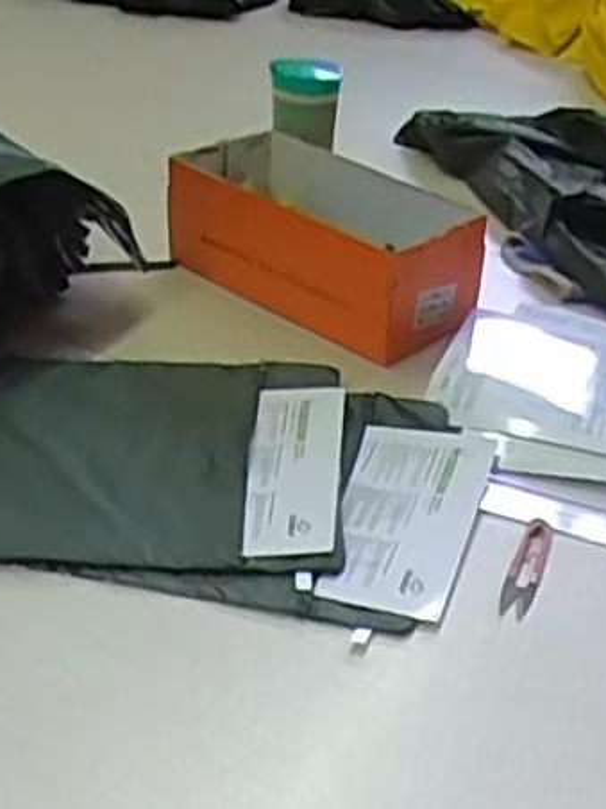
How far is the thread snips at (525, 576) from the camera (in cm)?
78.1
